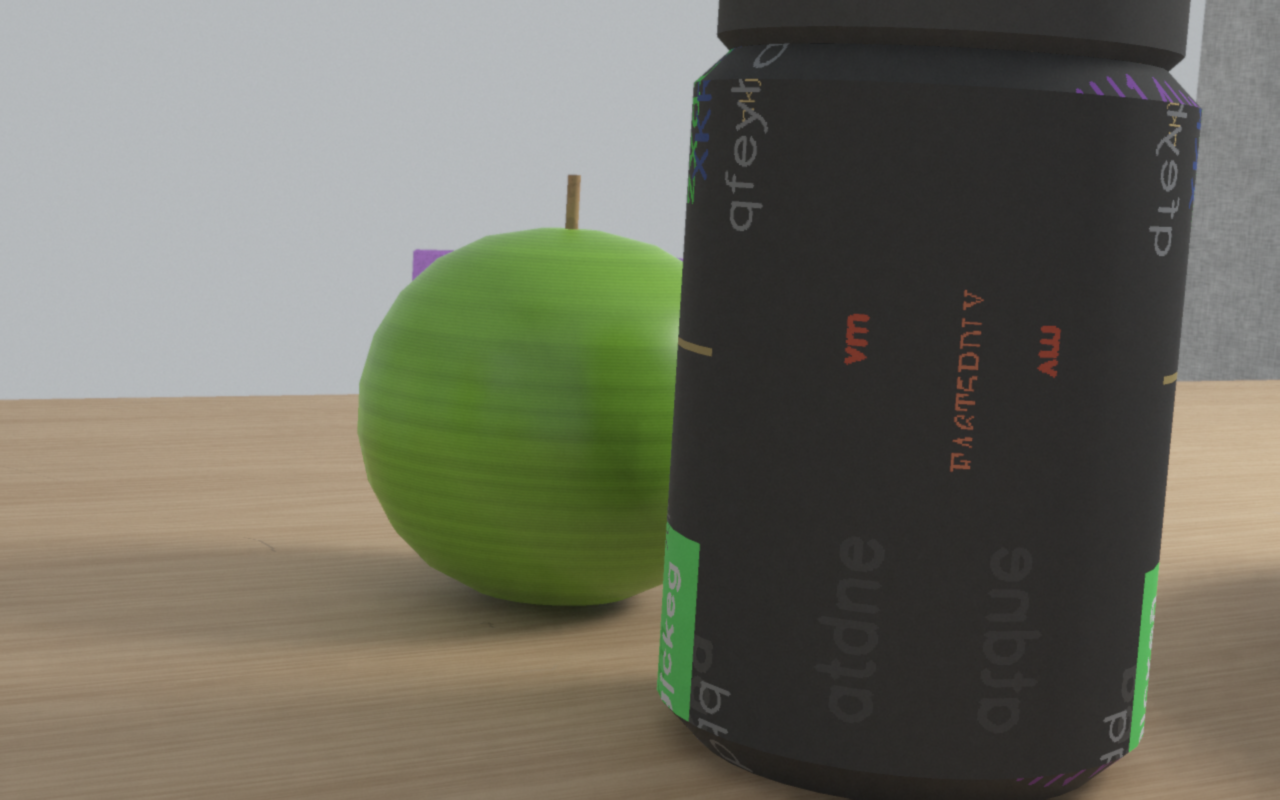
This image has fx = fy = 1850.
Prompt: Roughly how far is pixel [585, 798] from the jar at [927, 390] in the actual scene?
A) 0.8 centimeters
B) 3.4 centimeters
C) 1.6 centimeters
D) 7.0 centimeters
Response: D

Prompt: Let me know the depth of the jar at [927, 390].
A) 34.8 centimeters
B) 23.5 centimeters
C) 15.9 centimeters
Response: B

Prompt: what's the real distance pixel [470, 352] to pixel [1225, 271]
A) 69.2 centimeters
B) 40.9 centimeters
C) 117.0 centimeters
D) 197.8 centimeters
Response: D

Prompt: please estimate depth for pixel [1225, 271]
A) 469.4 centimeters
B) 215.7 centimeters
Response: B

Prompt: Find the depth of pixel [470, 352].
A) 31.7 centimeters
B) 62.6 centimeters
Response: A

